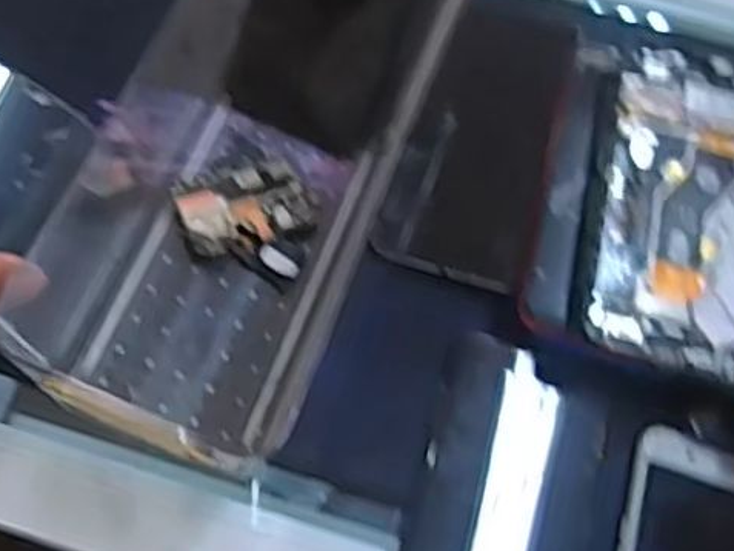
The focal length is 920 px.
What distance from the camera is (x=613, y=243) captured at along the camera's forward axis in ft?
1.356

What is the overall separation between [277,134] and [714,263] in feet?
0.684

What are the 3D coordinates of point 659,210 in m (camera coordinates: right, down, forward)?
(0.127, -0.031, 0.425)

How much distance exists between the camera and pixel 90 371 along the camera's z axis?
0.398 meters

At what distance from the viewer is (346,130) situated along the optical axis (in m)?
0.454

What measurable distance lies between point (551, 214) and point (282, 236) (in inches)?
4.88

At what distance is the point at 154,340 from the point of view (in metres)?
0.409

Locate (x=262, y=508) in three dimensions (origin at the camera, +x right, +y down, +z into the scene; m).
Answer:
(-0.046, 0.097, 0.397)

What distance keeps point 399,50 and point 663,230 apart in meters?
0.142

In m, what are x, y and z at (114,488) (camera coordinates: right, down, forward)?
(-0.109, 0.090, 0.392)

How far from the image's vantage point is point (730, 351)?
0.403 meters

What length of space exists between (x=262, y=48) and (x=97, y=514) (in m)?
0.226

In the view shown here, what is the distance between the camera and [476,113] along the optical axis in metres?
0.461

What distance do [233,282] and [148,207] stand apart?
0.055 m

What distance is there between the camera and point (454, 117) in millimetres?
459

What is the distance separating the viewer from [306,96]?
0.451 metres

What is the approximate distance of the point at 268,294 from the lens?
1.384 ft
